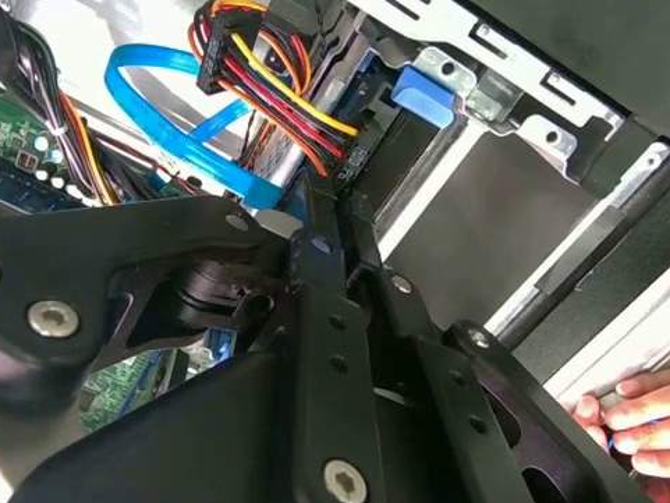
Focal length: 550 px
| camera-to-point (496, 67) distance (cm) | 13.6 |
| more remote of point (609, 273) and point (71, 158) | point (71, 158) |
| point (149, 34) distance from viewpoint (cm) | 28.2 |
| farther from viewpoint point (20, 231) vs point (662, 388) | point (662, 388) |
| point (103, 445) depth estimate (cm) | 6.3 |
